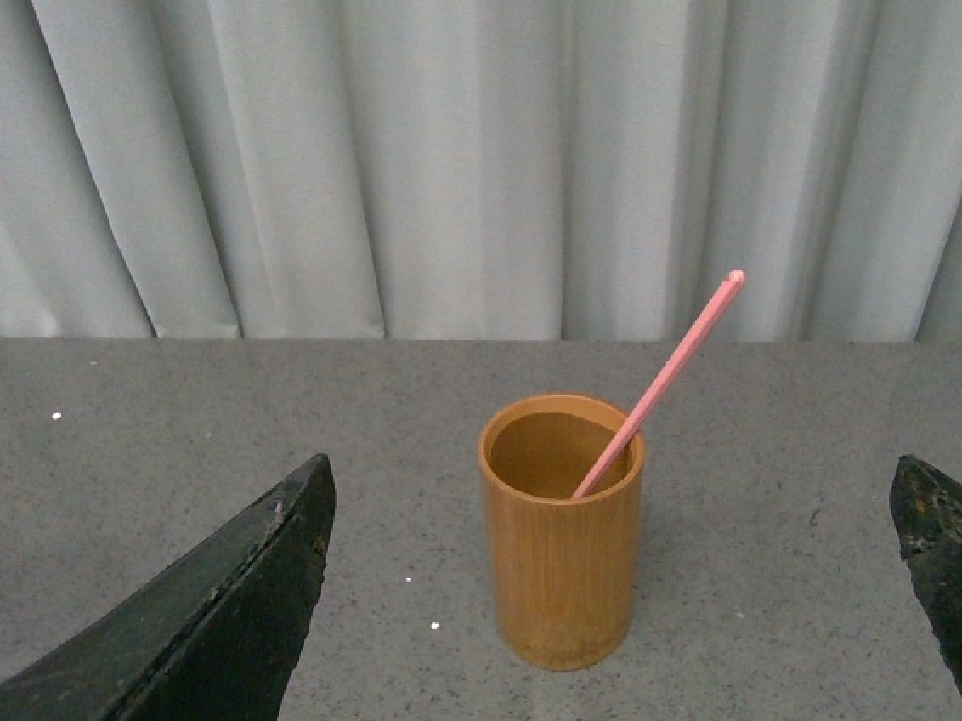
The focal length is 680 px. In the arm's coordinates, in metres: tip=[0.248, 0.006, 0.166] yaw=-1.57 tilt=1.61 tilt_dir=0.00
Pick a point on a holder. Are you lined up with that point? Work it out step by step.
Holder: pixel (561, 551)
Where the gripper would land if it went straight down: below the image
Gap right in the image ~ -0.005 m
Gap up in the image ~ 0.151 m
Image right, in the arm's axes = (cos(yaw), sin(yaw)) = (cos(-1.57), sin(-1.57)) = (0.001, -1.000)
Image up, in the arm's axes = (-sin(yaw), cos(yaw)) = (1.000, 0.001)
Move = gap right * image right + gap up * image up = -0.005 * (0.001, -1.000) + 0.151 * (1.000, 0.001) = (0.151, 0.005) m
New position = tip + move = (0.248, 0.006) + (0.151, 0.005) = (0.399, 0.011) m
Distance to move = sqrt(0.151**2 + 0.005**2) = 0.151 m
Lined up (within 0.02 m)? 0.151 >= 0.02, so no
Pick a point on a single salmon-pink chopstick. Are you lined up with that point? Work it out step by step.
Single salmon-pink chopstick: pixel (663, 383)
Where the gripper would land if it went straight down: below the image
Gap right in the image ~ 0.044 m
Gap up in the image ~ 0.190 m
Image right, in the arm's axes = (cos(yaw), sin(yaw)) = (cos(-1.57), sin(-1.57)) = (0.001, -1.000)
Image up, in the arm's axes = (-sin(yaw), cos(yaw)) = (1.000, 0.001)
Move = gap right * image right + gap up * image up = 0.044 * (0.001, -1.000) + 0.190 * (1.000, 0.001) = (0.190, -0.044) m
New position = tip + move = (0.248, 0.006) + (0.190, -0.044) = (0.438, -0.038) m
Distance to move = sqrt(0.190**2 + (-0.044)**2) = 0.195 m
Lined up (within 0.02 m)? 0.195 >= 0.02, so no
